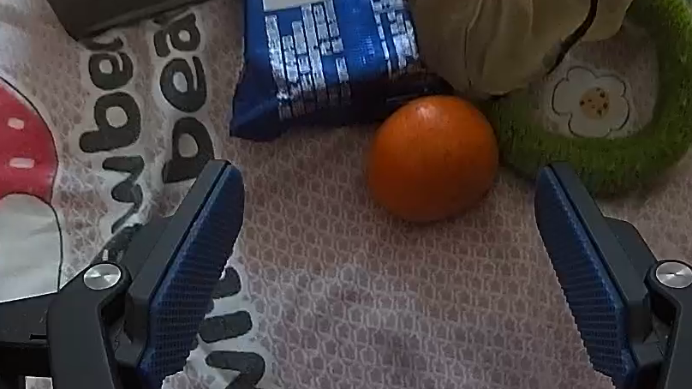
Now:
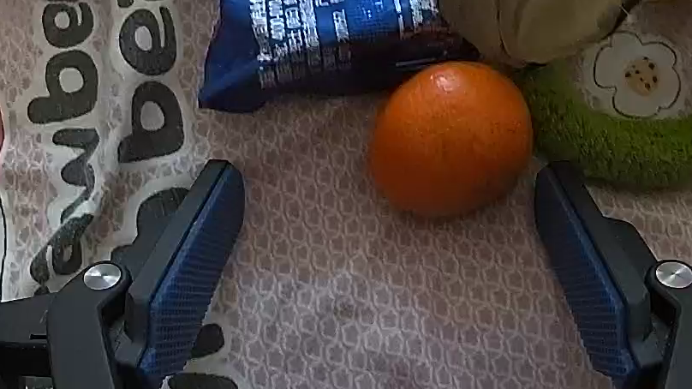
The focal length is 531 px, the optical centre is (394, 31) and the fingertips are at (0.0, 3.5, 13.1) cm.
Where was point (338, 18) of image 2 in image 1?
[340, 64]
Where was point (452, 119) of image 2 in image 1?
[429, 140]
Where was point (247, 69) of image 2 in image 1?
[269, 105]
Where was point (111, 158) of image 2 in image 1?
[157, 179]
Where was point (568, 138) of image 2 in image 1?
[527, 154]
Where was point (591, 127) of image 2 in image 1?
[546, 145]
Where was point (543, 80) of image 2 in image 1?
[506, 108]
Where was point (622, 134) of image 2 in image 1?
[573, 150]
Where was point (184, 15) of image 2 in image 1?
[211, 63]
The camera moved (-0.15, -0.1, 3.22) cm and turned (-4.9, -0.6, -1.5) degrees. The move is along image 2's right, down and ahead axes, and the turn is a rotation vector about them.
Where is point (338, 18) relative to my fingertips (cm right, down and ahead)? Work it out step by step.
In image 1: (340, 64)
Lens distortion: small
Corrected for the turn = (340, 64) rotated by (4.9, 0.6, 1.5) degrees = (345, 17)
Shift in x = 345 − 338 = 7 px, too small to triangulate
Estimated depth ≈ 11.8 cm
Right of the camera = (x − centre x) × depth / focal length = (338 − 394) × 11.8 / 531 = -1.2 cm
Down from the camera = (y − centre y) × depth / focal length = (18 − 31) × 11.8 / 531 = -0.3 cm
From the fingertips = (right, down, depth) − fingertips = (-1.2, -0.3, 11.8) − (0.0, 3.5, 13.1) = (-1.2, -3.8, -1.3) cm
Would the fingertips close on that exact spot? no
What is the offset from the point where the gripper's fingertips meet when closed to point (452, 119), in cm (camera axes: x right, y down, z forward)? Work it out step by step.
In image 1: (429, 140)
Lens distortion: small
Corrected for the turn = (429, 140) rotated by (4.9, 0.6, 1.5) degrees = (432, 94)
Shift in y = 94 − 119 = -25 px
Pixels from centre = 94 − 31 = 63 px
Depth = (focal length × move down − pixels from centre × move ahead) / shift = (531 × (-0.1) − 63 × 3.22) / (-25) = (-53.1 − 202.86) / (-25) = -255.96 / (-25) = 10.2 cm
Right of the camera = (x − centre x) × depth / focal length = (452 − 394) × 10.2 / 531 = 1.1 cm
Down from the camera = (y − centre y) × depth / focal length = (119 − 31) × 10.2 / 531 = 1.7 cm
From the fingertips = (right, down, depth) − fingertips = (1.1, 1.7, 10.2) − (0.0, 3.5, 13.1) = (1.1, -1.8, -2.9) cm
Would the fingertips close on that exact spot? no
